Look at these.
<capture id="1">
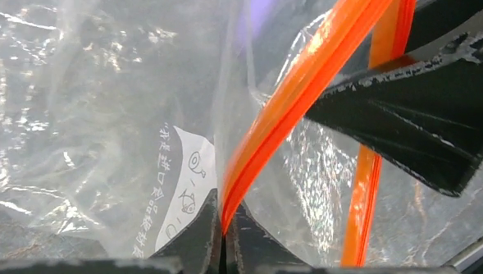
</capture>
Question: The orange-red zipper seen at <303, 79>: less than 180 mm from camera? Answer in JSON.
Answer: {"answer": true}

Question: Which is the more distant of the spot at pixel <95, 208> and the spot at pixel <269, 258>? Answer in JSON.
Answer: {"answer": "spot at pixel <95, 208>"}

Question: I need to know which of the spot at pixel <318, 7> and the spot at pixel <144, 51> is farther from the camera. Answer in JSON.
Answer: {"answer": "spot at pixel <318, 7>"}

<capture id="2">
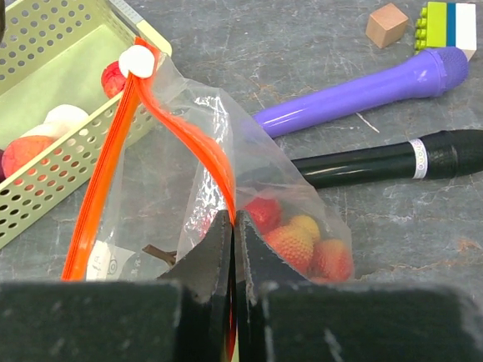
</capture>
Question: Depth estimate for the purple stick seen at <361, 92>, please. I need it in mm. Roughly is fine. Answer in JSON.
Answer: {"answer_mm": 360}

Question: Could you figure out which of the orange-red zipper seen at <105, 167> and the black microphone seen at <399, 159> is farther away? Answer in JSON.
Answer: {"answer": "black microphone"}

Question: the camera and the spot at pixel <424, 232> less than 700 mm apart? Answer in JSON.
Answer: {"answer": true}

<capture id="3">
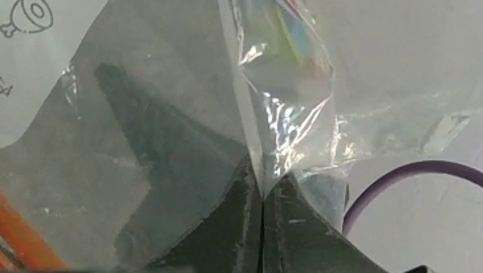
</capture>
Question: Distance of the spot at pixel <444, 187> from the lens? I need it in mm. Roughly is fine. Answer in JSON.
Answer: {"answer_mm": 695}

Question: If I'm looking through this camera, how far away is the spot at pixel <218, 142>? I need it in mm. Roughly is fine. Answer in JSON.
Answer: {"answer_mm": 190}

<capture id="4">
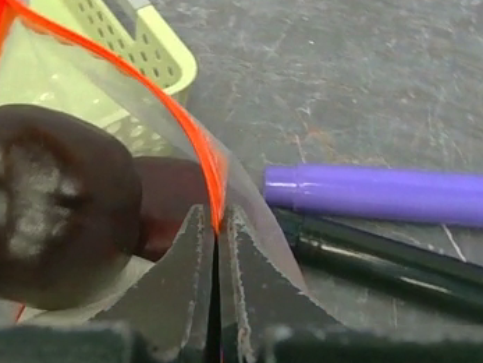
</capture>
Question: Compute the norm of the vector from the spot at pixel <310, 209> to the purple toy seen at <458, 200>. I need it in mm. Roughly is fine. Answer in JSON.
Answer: {"answer_mm": 91}

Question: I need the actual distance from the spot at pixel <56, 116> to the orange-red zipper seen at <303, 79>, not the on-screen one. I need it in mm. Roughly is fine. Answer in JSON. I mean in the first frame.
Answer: {"answer_mm": 279}

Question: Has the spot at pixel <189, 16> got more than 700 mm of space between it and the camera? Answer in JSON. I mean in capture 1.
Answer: {"answer": false}

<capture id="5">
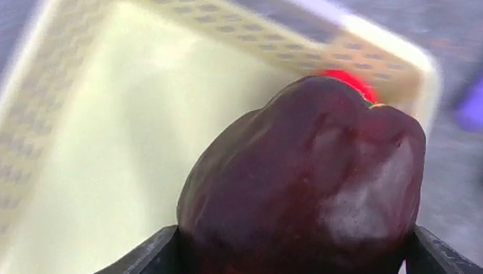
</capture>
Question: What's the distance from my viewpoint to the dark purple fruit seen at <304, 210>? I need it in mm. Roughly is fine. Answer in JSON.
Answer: {"answer_mm": 111}

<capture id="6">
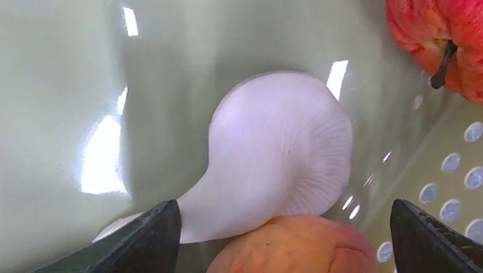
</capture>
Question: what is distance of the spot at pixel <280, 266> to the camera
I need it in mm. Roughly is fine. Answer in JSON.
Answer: {"answer_mm": 132}

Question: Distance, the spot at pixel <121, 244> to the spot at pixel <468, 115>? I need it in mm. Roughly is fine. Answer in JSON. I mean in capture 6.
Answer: {"answer_mm": 136}

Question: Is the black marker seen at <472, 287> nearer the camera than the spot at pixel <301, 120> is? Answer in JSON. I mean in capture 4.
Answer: {"answer": true}

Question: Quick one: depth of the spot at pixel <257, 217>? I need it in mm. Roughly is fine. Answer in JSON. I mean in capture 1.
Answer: {"answer_mm": 337}

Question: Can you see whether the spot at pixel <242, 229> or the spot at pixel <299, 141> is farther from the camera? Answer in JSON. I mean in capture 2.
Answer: {"answer": "spot at pixel <299, 141>"}

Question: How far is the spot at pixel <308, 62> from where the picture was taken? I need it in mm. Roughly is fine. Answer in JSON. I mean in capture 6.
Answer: {"answer_mm": 165}

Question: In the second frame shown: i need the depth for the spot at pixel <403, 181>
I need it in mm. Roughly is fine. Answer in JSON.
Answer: {"answer_mm": 353}

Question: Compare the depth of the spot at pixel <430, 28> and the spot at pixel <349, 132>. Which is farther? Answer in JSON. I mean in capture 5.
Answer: {"answer": "spot at pixel <430, 28>"}

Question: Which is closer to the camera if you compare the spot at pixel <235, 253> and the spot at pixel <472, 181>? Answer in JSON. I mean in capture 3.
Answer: {"answer": "spot at pixel <235, 253>"}

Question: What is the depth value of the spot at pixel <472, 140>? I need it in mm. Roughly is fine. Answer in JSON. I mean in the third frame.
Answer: {"answer_mm": 679}

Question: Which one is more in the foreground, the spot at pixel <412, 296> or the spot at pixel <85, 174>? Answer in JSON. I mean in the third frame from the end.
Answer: {"answer": "spot at pixel <85, 174>"}

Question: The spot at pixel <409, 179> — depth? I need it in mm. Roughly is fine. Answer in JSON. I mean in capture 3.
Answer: {"answer_mm": 716}

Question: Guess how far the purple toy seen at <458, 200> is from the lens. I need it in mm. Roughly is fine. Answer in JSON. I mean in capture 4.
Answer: {"answer_mm": 378}

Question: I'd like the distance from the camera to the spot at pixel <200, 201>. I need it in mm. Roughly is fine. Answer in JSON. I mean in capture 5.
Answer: {"answer_mm": 127}

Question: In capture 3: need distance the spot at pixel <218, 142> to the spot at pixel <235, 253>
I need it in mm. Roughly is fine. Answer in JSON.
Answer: {"answer_mm": 104}

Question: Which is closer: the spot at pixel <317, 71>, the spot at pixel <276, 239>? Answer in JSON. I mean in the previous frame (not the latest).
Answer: {"answer": "spot at pixel <276, 239>"}

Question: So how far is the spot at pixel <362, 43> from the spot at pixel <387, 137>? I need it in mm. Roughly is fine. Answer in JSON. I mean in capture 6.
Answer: {"answer_mm": 41}

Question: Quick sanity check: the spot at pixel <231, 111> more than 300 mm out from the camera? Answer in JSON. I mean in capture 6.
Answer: {"answer": false}

